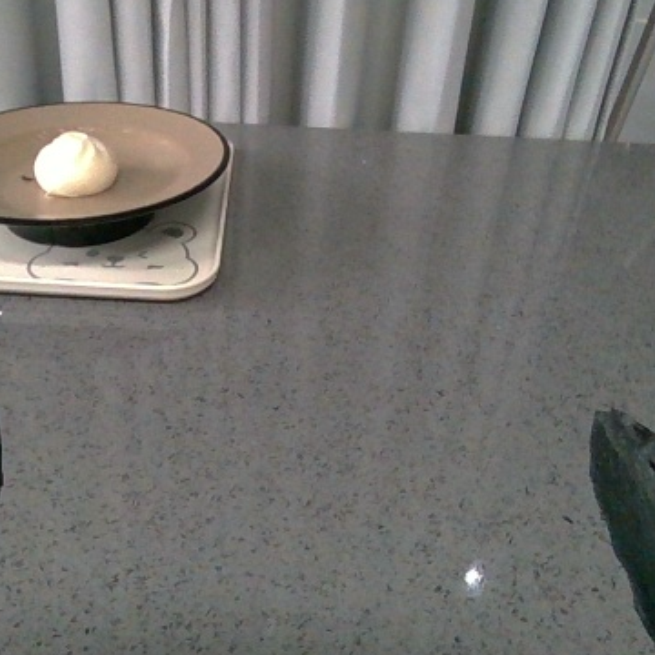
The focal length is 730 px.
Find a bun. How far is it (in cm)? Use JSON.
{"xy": [75, 164], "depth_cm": 50.1}
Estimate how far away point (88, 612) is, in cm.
26.4
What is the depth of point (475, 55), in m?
0.71
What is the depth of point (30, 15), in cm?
71.0
